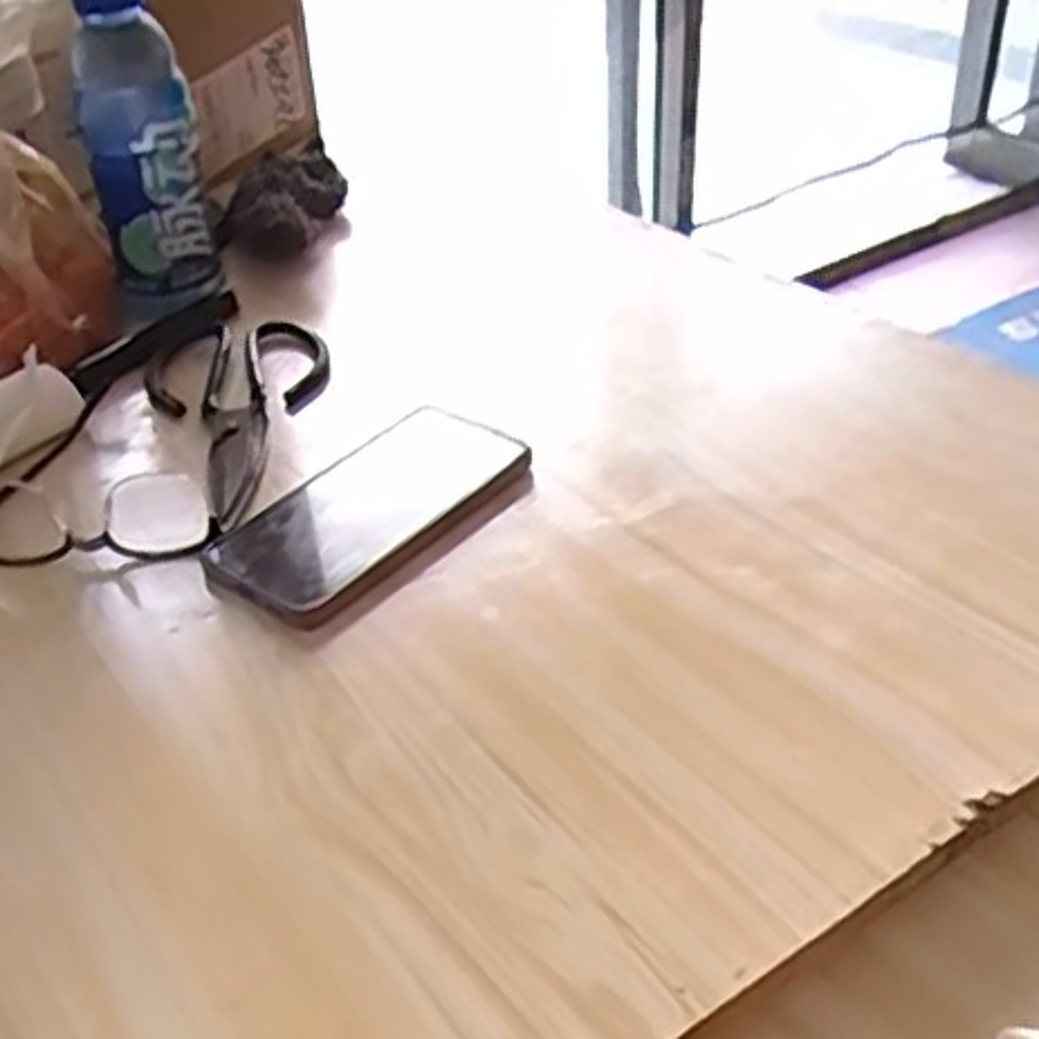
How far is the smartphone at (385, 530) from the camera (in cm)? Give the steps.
Opposite edges: (244, 600), (495, 427)
True size parallel to the image plane ≈ 14.8 cm
Size in pixels = sqrt((495 - 244)^2 + (600 - 427)^2) = 305 px
Focal length ≈ 1270 px
Depth = focal length * true size / size in pixels = 1270 * 14.8 / 305 = 61.6 cm
